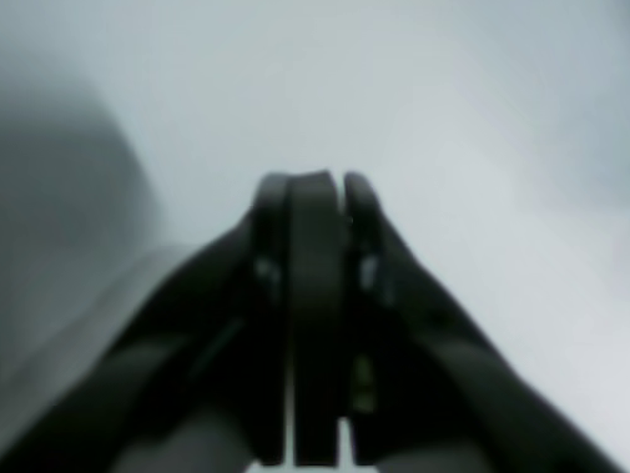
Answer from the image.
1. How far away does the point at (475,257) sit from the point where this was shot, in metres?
~0.164 metres
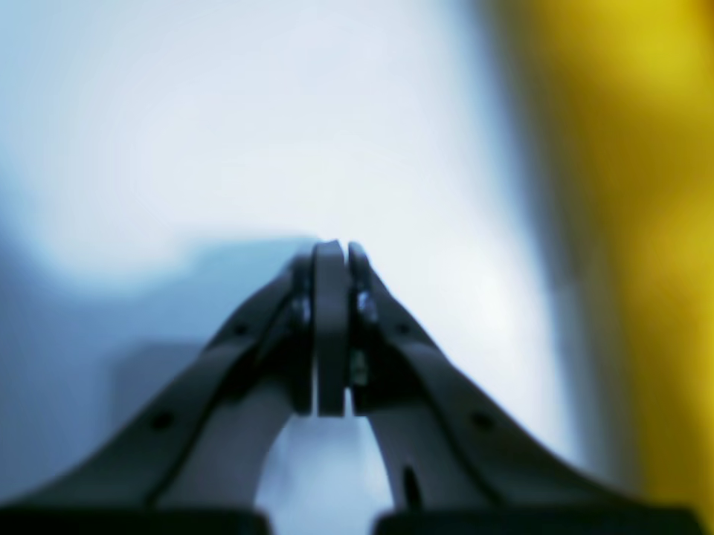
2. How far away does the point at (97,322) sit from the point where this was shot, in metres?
~0.116 metres
